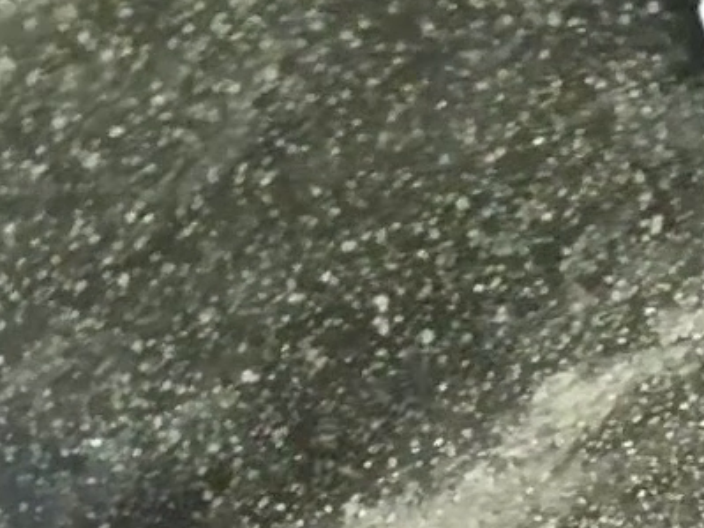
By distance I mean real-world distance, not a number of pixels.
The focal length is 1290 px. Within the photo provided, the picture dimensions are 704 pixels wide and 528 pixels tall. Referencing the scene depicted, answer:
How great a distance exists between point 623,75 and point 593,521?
0.138 metres

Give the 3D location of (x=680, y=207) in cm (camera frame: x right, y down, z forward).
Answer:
(9.0, -1.5, 35.0)

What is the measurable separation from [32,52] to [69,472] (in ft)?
0.362

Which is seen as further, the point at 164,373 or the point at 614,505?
the point at 614,505

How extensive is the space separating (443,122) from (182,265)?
74 millimetres

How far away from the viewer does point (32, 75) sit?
1.010 feet

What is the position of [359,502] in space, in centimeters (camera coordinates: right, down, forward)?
(0.2, 6.8, 36.8)

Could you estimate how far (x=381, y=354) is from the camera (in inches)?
13.81

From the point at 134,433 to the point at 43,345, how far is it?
0.112 ft

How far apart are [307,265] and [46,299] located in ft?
0.212

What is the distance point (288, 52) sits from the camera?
31.6 cm

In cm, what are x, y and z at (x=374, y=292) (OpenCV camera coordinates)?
(0.6, 0.8, 34.3)

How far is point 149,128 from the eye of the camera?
1.041ft

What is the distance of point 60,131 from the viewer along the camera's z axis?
314 millimetres

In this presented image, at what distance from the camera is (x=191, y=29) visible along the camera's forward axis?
0.310 metres

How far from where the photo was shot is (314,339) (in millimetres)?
345

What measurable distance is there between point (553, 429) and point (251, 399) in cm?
8.8

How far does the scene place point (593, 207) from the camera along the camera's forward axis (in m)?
0.345

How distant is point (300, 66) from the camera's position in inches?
12.51
